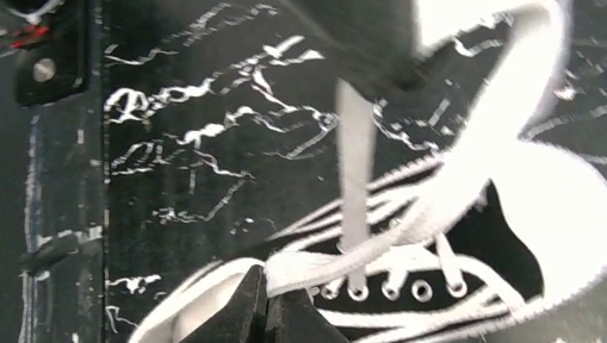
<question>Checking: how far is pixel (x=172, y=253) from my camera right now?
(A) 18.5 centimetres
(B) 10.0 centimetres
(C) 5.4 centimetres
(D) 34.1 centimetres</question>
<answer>D</answer>
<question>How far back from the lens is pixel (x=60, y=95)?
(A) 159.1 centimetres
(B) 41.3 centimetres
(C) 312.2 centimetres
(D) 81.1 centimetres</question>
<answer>B</answer>
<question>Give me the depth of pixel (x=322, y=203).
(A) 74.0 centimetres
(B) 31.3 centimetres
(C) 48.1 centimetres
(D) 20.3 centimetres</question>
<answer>B</answer>
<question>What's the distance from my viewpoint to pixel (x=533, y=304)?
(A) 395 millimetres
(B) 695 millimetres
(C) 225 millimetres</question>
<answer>C</answer>
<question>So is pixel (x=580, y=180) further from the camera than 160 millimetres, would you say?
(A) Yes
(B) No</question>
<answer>A</answer>
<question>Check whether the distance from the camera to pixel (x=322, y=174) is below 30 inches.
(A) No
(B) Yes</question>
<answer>B</answer>
